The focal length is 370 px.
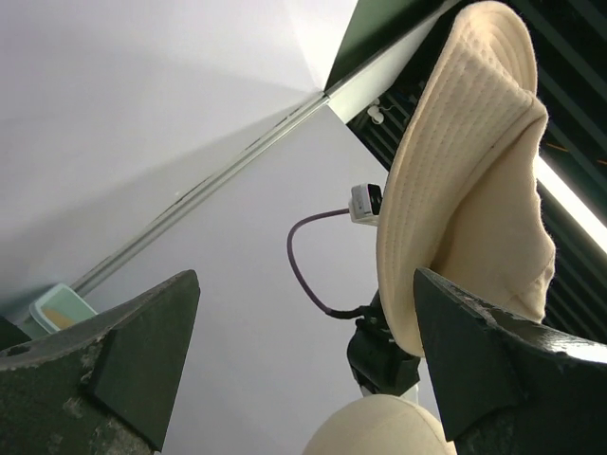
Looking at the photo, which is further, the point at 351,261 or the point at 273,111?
the point at 351,261

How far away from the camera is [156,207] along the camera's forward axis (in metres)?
0.810

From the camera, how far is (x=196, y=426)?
0.844 meters

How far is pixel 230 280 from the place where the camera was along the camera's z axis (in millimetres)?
914

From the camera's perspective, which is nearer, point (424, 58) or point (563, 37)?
point (563, 37)

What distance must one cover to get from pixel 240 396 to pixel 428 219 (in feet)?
2.622

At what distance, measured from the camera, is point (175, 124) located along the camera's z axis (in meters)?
0.567

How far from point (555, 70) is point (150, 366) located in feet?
6.610

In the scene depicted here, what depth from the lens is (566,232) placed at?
2.116 meters

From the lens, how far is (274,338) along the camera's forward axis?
908mm

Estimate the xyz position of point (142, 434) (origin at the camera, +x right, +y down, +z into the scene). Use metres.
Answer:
(-0.045, 0.056, 0.098)

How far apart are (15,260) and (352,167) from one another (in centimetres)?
75.9

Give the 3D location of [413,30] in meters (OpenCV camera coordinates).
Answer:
(0.442, -0.837, 1.566)

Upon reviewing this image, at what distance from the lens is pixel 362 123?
2657mm

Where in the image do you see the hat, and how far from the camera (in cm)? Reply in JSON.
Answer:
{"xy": [466, 190], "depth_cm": 23.0}

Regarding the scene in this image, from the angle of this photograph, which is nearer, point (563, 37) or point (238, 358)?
point (238, 358)

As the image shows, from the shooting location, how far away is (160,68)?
0.432 metres

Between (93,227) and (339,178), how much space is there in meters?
0.596
